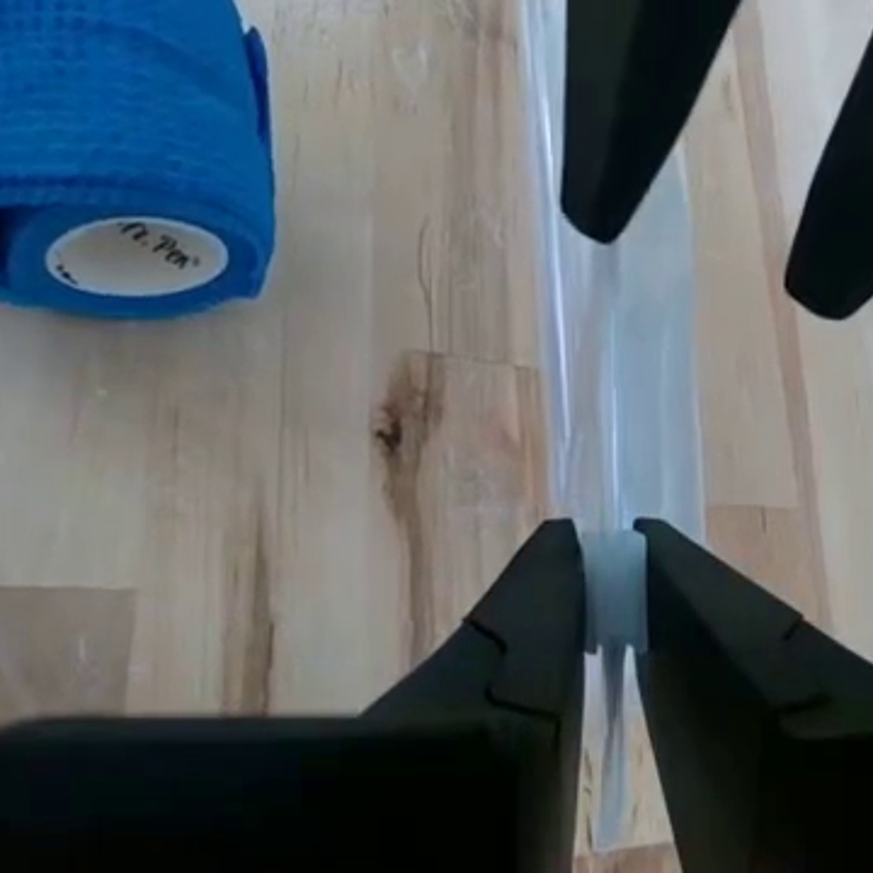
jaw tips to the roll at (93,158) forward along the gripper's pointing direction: 0.027 meters
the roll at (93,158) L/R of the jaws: Left
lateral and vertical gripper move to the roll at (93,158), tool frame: 0.076 meters to the left / 0.053 meters up
